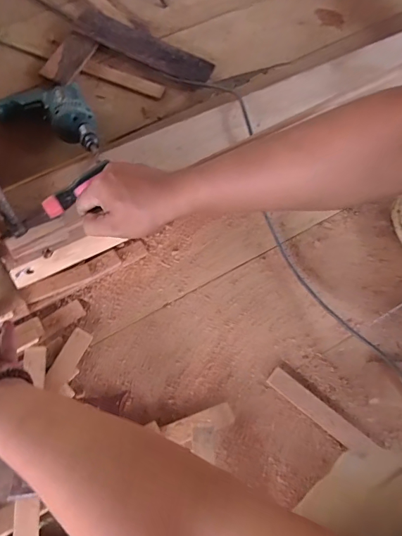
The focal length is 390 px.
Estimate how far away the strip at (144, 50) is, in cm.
83.6
